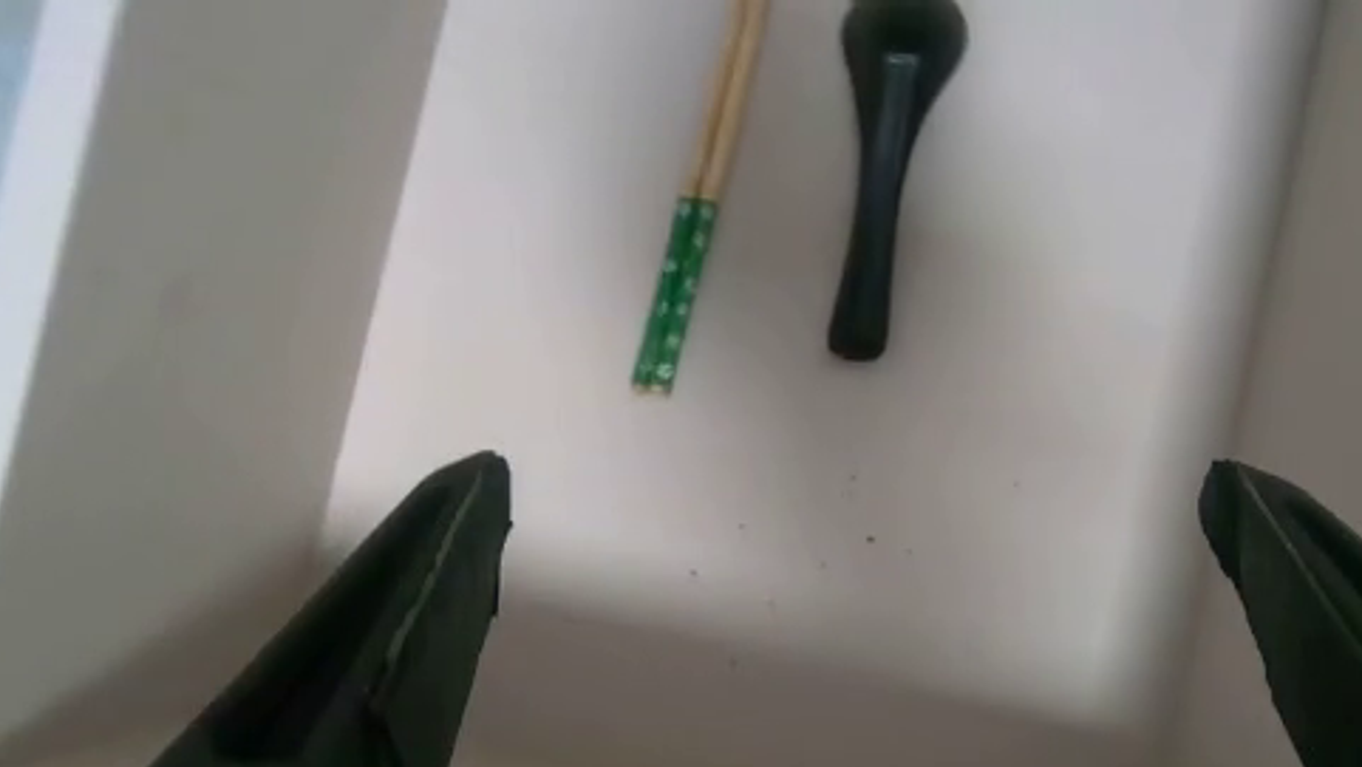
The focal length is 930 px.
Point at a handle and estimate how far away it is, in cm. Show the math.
Position in the image: (865, 292)
Edges: (855, 361), (897, 55)
Apparent span = sqrt((897 - 855)^2 + (361 - 55)^2) = 309 px
Real span ≈ 11.0 cm
Depth = focal length * real span / apparent span = 930 * 11.0 / 309 = 33.1 cm
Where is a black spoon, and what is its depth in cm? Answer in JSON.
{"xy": [896, 72], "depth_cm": 33.1}
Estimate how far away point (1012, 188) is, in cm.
34.6
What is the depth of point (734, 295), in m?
0.352
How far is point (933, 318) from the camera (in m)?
0.348
